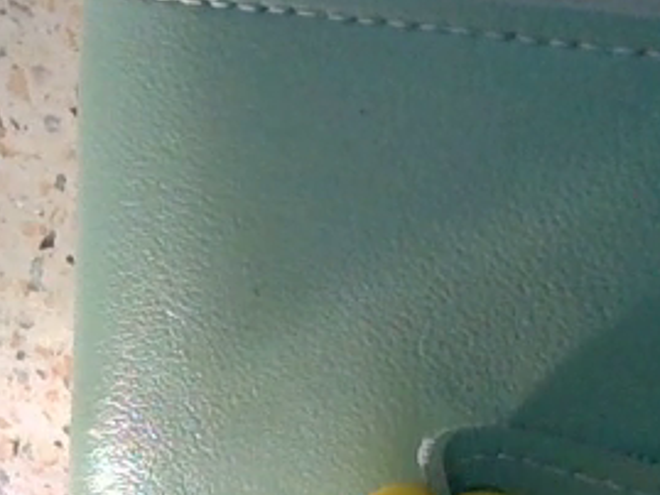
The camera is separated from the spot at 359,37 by 9.7 cm.
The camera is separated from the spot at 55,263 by 14.0 cm.
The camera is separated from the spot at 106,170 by 11.2 cm.
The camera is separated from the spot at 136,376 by 11.6 cm.
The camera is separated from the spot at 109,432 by 11.9 cm.
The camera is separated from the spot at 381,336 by 10.2 cm.
